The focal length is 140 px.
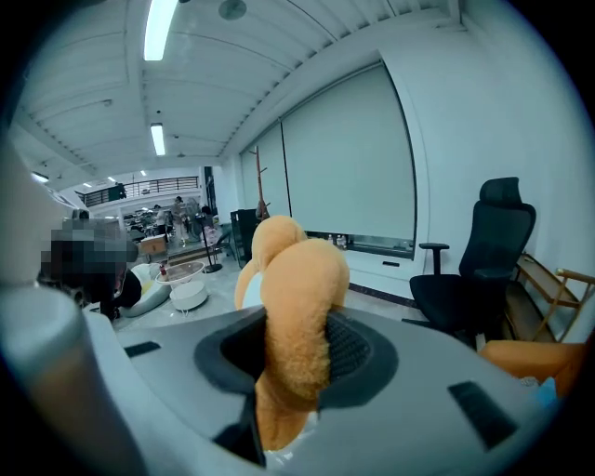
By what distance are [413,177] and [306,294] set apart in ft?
4.784

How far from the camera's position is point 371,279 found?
50.66 inches

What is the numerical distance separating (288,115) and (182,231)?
14.863 feet

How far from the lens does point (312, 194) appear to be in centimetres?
185.2

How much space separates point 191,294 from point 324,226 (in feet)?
5.942

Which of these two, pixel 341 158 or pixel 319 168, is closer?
pixel 341 158

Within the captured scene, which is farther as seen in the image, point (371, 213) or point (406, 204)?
point (371, 213)

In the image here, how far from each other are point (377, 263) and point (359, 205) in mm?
630

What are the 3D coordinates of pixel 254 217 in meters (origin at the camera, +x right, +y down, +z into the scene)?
(-0.646, -0.305, 2.159)

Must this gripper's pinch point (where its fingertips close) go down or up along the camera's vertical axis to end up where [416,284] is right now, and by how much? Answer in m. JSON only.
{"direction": "down", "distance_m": 0.265}

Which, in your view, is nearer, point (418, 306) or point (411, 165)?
point (418, 306)

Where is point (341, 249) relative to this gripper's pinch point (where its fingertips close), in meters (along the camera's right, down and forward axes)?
(0.592, 0.114, 1.607)

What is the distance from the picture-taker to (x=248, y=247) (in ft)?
7.137

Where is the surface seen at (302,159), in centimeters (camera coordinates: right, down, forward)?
(10.5, -108.9, 183.9)

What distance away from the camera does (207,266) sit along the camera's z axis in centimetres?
254.6

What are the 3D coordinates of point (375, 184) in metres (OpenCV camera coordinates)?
(0.793, -0.515, 1.238)

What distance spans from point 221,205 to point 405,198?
4900mm

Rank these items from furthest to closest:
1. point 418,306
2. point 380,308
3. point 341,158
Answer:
point 341,158
point 380,308
point 418,306

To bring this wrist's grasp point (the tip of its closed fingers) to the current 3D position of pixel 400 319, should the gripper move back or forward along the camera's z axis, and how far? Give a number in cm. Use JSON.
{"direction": "forward", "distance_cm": 81.9}

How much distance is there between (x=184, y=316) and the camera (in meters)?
1.168

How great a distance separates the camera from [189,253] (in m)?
3.134

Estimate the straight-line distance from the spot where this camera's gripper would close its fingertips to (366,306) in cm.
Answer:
142.2

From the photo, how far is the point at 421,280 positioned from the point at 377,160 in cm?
112.1

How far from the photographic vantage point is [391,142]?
3.312 feet

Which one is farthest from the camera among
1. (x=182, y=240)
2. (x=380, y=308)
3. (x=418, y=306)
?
(x=182, y=240)

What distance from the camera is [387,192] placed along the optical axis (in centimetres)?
117.1

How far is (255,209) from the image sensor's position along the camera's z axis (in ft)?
7.072
